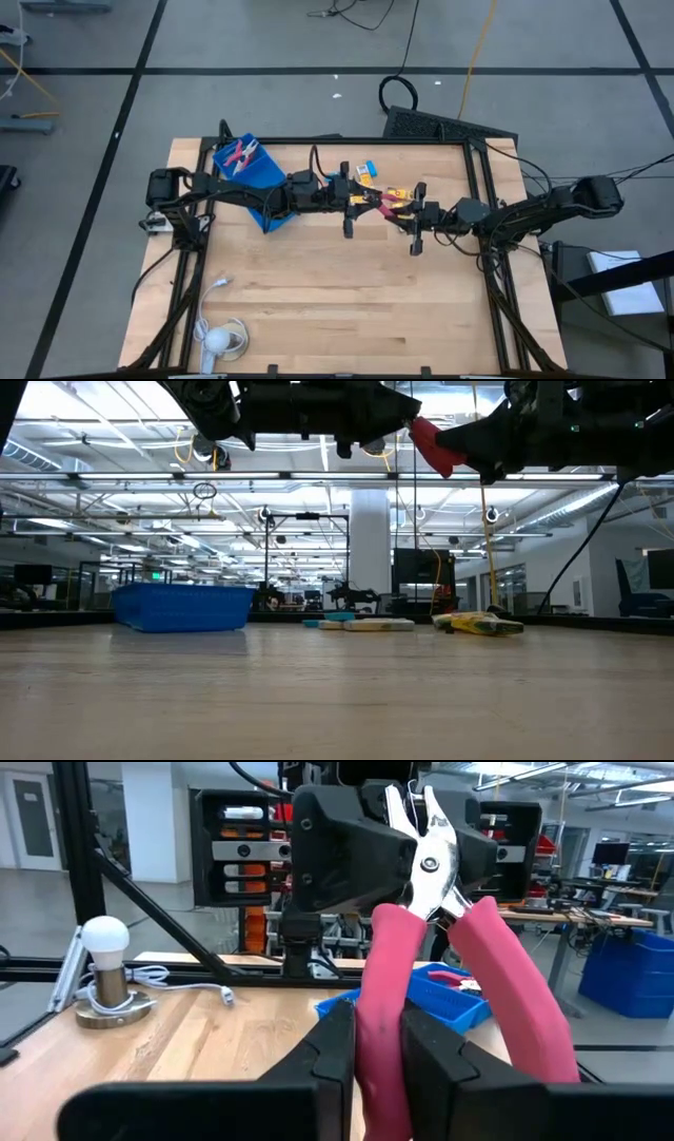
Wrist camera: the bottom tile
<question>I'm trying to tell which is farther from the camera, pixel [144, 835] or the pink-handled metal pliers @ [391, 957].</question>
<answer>Pixel [144, 835] is the more distant one.</answer>
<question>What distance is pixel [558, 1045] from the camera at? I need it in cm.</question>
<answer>Its depth is about 9.1 centimetres.</answer>
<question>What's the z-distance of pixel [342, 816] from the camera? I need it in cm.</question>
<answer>14.9 centimetres from the camera.</answer>
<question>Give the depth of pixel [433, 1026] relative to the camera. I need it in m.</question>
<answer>Roughly 0.082 metres.</answer>
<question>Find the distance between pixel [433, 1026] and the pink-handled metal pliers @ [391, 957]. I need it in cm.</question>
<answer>My estimate is 2.3 centimetres.</answer>
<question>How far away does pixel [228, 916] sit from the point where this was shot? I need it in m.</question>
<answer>Close to 3.018 metres.</answer>
